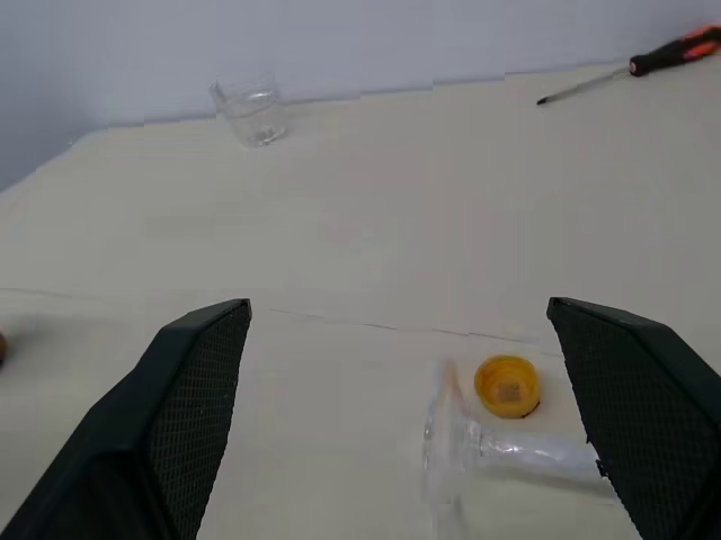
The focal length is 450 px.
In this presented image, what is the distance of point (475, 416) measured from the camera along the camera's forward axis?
0.746 ft

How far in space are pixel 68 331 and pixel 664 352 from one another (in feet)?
1.366

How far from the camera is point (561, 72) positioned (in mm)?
493

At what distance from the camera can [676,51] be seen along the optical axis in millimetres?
434

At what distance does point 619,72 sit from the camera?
1.514ft

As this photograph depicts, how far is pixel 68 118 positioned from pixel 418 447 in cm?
84.8

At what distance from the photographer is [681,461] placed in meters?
0.063

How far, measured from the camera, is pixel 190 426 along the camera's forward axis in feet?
0.224

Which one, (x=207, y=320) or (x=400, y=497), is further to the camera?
(x=400, y=497)

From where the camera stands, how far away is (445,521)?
0.196m

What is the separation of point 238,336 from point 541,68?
1.751 ft

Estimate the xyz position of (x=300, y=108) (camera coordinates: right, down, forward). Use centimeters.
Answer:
(-7.1, -21.8, 60.0)

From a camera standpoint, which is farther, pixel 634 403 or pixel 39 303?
pixel 39 303

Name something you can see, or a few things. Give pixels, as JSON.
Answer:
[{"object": "glass", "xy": [497, 457]}]

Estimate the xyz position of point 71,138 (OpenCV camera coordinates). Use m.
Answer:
(-0.511, -0.238, 0.805)

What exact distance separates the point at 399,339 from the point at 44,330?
0.309 meters

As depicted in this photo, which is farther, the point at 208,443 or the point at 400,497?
the point at 400,497

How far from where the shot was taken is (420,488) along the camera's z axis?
0.683 feet
